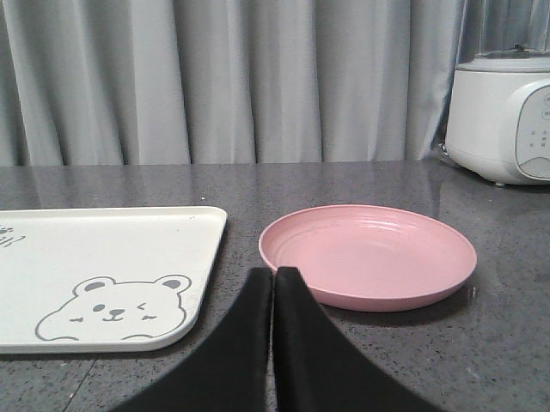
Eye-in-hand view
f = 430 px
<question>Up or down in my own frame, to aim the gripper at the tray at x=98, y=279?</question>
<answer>You'd move down.</answer>
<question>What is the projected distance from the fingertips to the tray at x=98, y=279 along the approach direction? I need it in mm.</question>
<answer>Close to 243mm.</answer>
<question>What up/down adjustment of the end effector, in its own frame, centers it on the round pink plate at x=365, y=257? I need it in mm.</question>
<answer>You'd move 137mm down.</answer>
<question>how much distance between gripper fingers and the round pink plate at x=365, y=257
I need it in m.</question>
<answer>Roughly 0.311m.</answer>
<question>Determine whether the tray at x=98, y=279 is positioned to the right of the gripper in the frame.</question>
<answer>No.</answer>
